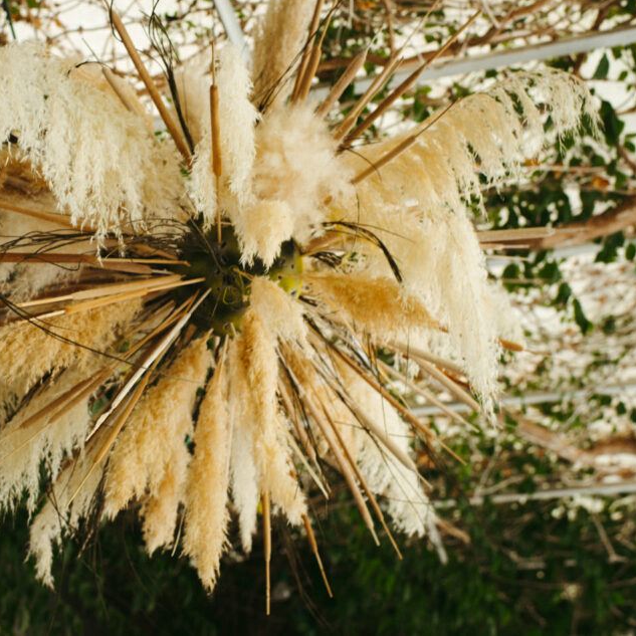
- the white pampas plume at pixel column 208, row 483 distance from viewpoint (m): 1.59
- front-most of the surface at column 75, row 147, the surface at column 197, row 93: surface at column 75, row 147
- the surface at column 474, row 336 camera depth (m): 1.40
- the surface at column 151, row 194 range from camera (m): 1.48
- distance the white pampas plume at pixel column 208, row 483 to the surface at column 474, row 336 (m): 0.57
